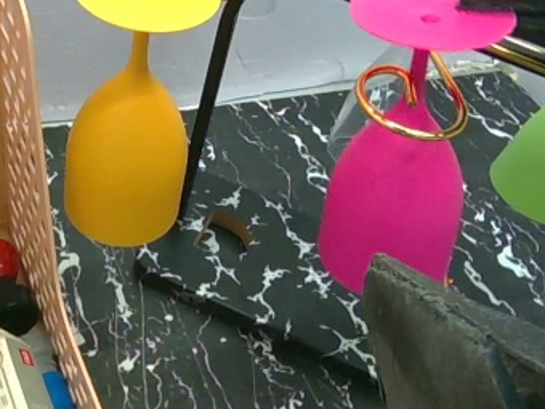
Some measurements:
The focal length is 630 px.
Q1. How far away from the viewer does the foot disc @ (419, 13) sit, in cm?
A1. 31.3cm

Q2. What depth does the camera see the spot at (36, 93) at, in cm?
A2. 33.4cm

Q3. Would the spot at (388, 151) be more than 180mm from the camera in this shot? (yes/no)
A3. Yes

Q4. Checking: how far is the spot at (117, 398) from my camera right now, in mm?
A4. 465mm

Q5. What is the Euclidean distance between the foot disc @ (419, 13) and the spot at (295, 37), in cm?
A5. 46.5cm

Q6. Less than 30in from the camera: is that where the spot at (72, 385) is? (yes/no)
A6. Yes

